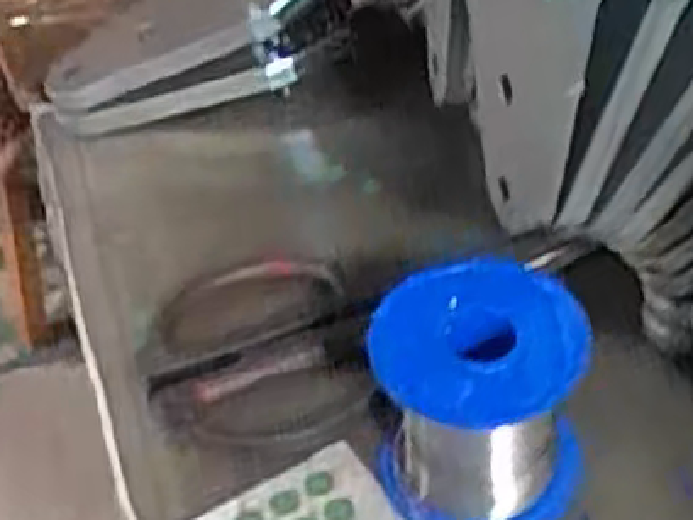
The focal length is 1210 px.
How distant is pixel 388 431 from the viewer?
16.12 inches

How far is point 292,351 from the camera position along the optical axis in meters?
0.445

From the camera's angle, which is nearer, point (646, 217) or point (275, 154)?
point (646, 217)

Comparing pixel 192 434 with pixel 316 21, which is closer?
pixel 192 434

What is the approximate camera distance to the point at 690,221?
0.387 metres

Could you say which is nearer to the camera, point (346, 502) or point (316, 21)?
point (346, 502)

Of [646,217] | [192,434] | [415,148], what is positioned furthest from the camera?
[415,148]

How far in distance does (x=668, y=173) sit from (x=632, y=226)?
2.5 centimetres

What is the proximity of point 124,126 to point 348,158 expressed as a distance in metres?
0.107

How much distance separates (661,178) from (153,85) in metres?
0.255

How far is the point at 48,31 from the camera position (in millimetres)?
580

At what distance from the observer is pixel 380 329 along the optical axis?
368mm

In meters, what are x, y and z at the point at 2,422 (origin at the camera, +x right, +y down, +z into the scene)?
(-0.430, 0.204, 1.590)

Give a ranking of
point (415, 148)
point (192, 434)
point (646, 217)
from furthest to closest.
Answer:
point (415, 148)
point (192, 434)
point (646, 217)

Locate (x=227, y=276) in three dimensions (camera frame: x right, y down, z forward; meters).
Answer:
(-0.045, 0.006, 0.473)

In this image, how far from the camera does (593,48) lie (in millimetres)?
316

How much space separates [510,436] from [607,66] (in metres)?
0.120

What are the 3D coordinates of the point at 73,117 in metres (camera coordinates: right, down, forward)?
(-0.122, -0.064, 0.558)

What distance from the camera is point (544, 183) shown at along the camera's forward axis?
0.366 m

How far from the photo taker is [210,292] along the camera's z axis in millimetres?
463

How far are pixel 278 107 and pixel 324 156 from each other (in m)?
0.038

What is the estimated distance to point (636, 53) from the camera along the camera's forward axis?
12.68 inches

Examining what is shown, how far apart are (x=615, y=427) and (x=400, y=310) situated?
8.8 centimetres
